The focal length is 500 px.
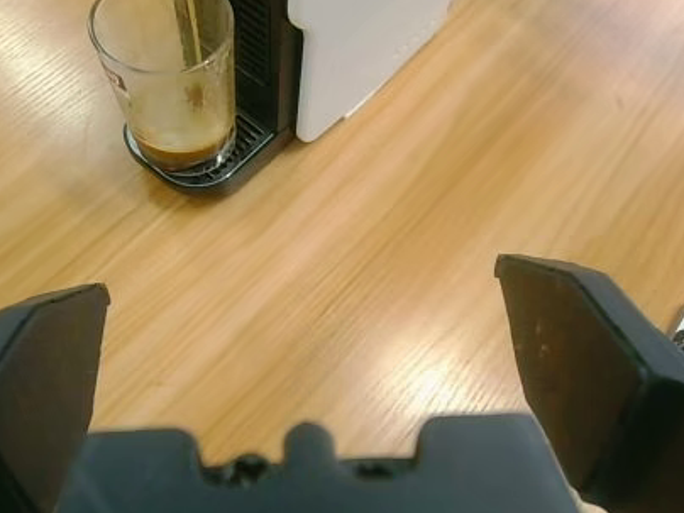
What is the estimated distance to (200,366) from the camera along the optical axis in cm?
29.1

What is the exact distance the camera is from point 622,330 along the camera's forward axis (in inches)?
3.27

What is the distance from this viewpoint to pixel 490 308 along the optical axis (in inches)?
13.40

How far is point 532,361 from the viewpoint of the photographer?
10.7cm

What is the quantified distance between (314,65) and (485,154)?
15.7 centimetres

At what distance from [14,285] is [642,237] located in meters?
0.429

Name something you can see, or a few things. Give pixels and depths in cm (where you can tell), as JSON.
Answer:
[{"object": "glass tumbler", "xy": [165, 73]}, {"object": "coffee", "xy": [182, 156], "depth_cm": 30.6}]

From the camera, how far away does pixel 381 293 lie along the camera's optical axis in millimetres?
333

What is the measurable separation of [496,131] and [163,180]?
0.254 m

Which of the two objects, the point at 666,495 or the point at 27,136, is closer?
the point at 666,495

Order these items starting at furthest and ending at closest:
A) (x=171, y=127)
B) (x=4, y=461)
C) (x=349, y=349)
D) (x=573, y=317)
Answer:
(x=349, y=349) → (x=171, y=127) → (x=573, y=317) → (x=4, y=461)

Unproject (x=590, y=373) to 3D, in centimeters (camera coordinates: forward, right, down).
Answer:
(8.7, 4.2, 2.0)

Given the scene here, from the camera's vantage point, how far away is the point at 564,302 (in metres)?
0.097

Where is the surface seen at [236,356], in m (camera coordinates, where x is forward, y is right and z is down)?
(0.297, -0.064, 0.061)

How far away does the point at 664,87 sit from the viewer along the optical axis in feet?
1.526

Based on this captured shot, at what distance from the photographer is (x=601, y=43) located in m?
0.479

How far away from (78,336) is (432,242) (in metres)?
0.284

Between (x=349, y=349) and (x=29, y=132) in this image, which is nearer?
(x=349, y=349)
